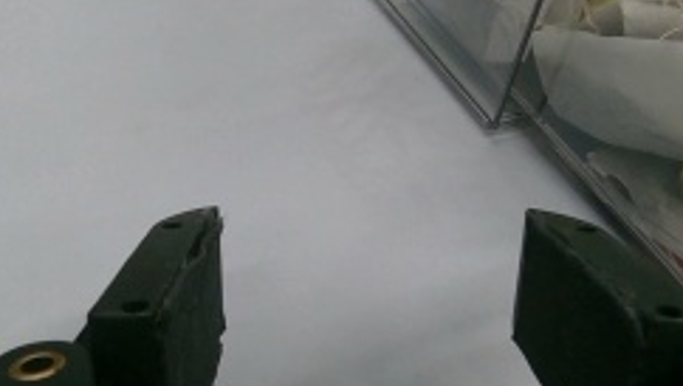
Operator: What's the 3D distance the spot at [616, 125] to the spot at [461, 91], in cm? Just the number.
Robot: 5.0
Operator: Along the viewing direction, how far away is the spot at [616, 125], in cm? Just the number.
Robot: 14.9
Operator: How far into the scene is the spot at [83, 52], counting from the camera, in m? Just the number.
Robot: 0.189
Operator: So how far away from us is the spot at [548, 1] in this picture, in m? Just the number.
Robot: 0.156
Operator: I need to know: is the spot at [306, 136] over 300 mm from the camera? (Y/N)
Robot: N
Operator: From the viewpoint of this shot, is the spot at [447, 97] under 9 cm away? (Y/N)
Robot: N
